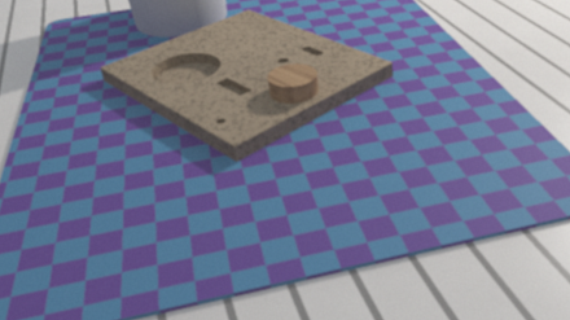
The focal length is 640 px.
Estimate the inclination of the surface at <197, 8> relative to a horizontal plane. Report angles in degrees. 87°.
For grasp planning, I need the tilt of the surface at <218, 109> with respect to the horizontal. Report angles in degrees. 0°.
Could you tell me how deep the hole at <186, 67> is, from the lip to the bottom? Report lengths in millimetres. 8 mm.
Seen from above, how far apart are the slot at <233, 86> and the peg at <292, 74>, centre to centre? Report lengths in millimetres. 42 mm.
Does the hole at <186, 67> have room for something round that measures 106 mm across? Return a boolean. False
